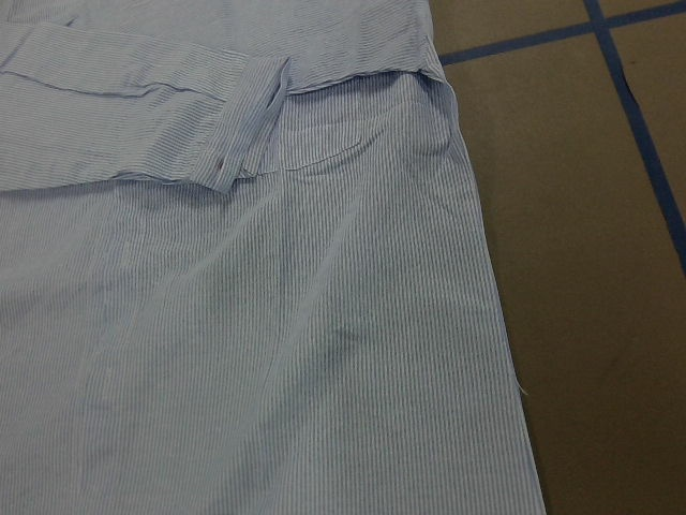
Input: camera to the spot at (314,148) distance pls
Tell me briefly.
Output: The spot at (314,148) lies at roughly 36.5 centimetres from the camera.
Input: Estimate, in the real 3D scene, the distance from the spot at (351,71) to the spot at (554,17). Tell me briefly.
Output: The spot at (351,71) and the spot at (554,17) sit about 15.6 centimetres from each other.
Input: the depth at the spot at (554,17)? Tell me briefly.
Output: The distance from the camera to the spot at (554,17) is 36.6 centimetres.
